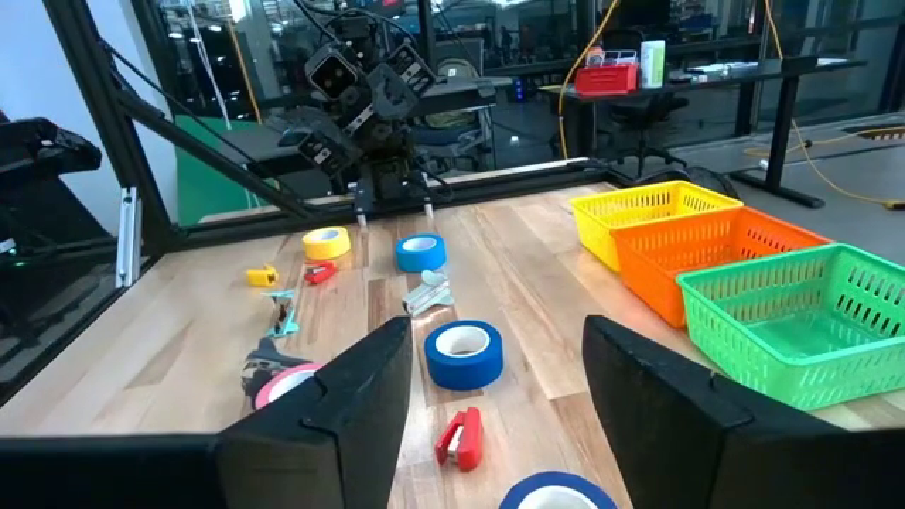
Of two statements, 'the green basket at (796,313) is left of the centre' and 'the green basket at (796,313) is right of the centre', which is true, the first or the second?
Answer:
the second
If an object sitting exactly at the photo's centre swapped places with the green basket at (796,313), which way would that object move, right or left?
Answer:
right
